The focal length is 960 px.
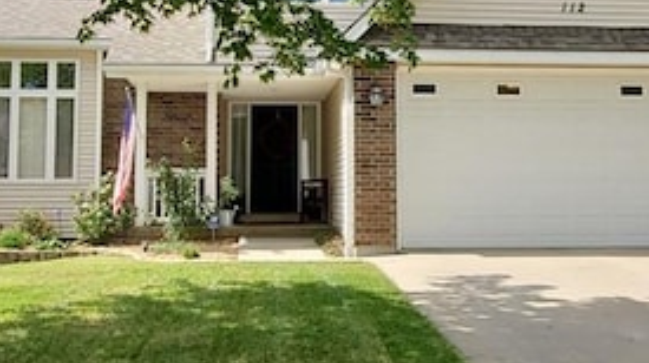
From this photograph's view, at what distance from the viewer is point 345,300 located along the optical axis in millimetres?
9173

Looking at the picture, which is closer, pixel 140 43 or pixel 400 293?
pixel 400 293

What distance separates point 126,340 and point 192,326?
69 centimetres

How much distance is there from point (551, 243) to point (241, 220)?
6.87 meters

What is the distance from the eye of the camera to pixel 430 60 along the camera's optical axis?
13105 mm

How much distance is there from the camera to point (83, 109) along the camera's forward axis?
17.6 m

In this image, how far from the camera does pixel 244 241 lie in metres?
15.5

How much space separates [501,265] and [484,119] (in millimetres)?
2568

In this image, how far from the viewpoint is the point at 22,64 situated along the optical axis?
17554 millimetres

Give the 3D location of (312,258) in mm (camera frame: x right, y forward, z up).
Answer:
(-154, 13069, -1014)

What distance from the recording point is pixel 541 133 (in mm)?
13797

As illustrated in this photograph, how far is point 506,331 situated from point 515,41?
6.49 metres

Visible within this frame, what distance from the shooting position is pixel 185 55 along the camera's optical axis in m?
16.0

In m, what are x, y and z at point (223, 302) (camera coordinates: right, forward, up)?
(-0.95, 9.19, -1.12)

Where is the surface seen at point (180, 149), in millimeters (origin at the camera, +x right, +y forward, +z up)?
(-2577, 17340, 587)

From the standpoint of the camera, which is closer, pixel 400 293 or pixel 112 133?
pixel 400 293

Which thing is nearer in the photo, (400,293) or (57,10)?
(400,293)

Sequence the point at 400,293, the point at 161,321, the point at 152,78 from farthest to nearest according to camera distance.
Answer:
the point at 152,78, the point at 400,293, the point at 161,321

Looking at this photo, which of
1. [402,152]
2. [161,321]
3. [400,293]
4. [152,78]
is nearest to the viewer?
[161,321]

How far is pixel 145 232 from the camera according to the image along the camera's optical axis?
53.7 ft

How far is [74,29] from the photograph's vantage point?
57.5 ft

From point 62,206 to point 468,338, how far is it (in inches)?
454

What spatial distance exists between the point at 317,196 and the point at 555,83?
21.1 feet
